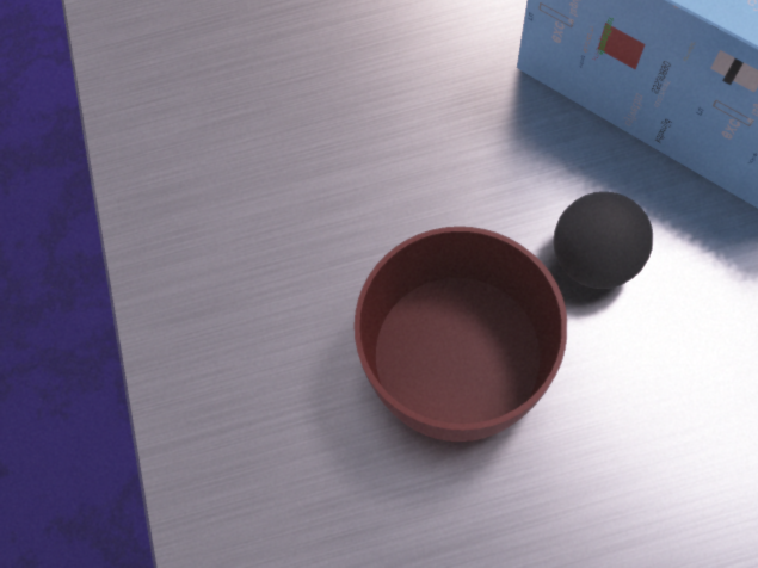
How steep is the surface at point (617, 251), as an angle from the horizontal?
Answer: 36 deg
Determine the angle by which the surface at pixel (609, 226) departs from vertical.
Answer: 82 deg
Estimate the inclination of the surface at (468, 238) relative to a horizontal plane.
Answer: 88 deg
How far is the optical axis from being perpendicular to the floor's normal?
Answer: 70 deg
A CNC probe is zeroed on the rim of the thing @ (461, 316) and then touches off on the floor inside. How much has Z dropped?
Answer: 0.05 m
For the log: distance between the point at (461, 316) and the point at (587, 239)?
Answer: 0.07 m
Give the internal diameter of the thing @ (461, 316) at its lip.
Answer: 0.08 m
